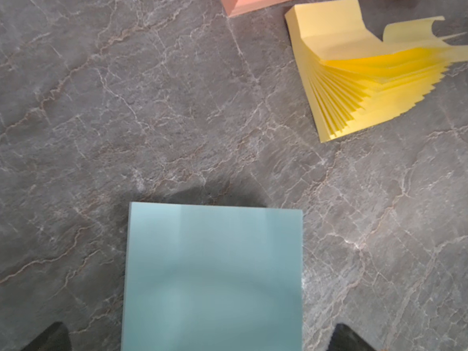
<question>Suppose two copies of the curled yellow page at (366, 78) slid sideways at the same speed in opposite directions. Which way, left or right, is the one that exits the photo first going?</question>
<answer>right</answer>
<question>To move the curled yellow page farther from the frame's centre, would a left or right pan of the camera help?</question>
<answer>left</answer>
